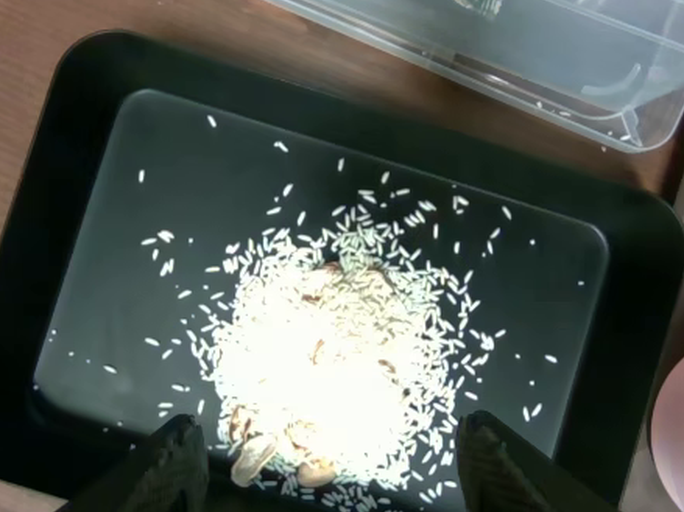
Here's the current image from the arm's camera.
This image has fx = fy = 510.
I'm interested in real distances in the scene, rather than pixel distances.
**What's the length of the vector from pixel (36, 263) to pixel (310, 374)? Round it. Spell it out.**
five inches

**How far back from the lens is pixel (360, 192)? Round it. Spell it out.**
ten inches

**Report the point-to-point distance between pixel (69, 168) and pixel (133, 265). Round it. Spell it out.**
two inches

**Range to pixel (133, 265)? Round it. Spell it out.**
nine inches

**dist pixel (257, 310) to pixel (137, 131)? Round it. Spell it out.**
four inches

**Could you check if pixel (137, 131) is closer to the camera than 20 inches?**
yes

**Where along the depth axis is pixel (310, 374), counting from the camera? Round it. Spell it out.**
nine inches

